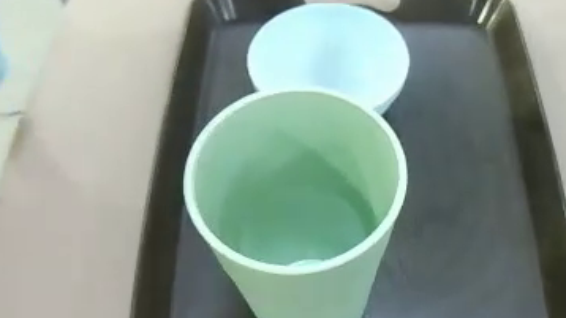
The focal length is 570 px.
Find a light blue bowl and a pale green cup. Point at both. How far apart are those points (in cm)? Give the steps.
Light blue bowl: pixel (328, 57), depth ≈ 40.8 cm
Pale green cup: pixel (294, 215), depth ≈ 32.0 cm
Gap in the image plane ≈ 12.2 cm
Depth gap = 40.8 − 32.0 = 8.8 cm
Total distance = √(gap in the image plane² + depth gap²) = √(12.2² + 8.8²) = 15.0 cm
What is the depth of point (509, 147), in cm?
43.5
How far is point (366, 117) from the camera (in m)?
0.241
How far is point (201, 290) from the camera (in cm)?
37.2
